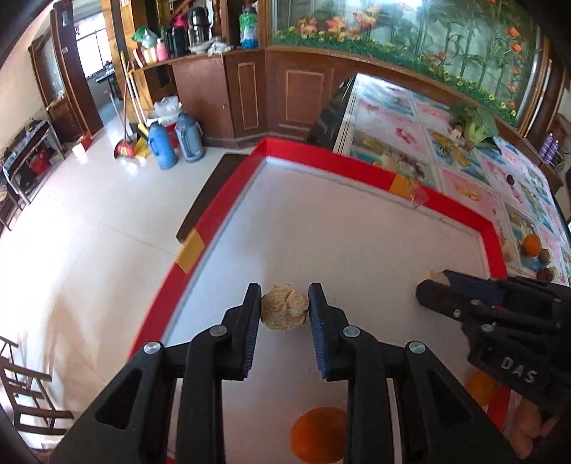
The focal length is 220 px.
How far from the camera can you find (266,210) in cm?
16.8

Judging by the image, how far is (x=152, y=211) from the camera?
1113 mm

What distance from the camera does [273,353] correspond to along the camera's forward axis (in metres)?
0.111

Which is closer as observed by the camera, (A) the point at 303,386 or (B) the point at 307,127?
(A) the point at 303,386

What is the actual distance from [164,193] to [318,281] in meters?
1.327

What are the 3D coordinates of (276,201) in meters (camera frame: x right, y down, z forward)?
(-0.005, -0.027, 0.174)

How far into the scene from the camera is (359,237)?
0.158 metres

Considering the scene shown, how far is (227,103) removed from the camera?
1.120 metres

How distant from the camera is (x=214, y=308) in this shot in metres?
0.125

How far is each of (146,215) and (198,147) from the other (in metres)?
0.559

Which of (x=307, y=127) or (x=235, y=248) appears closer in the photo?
(x=235, y=248)

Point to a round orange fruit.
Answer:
(318, 435)

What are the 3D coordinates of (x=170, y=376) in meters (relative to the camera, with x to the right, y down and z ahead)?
(-0.043, 0.053, 0.062)

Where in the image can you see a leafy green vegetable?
(476, 121)

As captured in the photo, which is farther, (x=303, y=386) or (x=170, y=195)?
(x=170, y=195)

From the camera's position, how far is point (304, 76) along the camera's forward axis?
0.989 meters

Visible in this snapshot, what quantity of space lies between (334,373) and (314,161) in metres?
0.165

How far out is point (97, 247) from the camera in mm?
974

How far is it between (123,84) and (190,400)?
203.5 centimetres
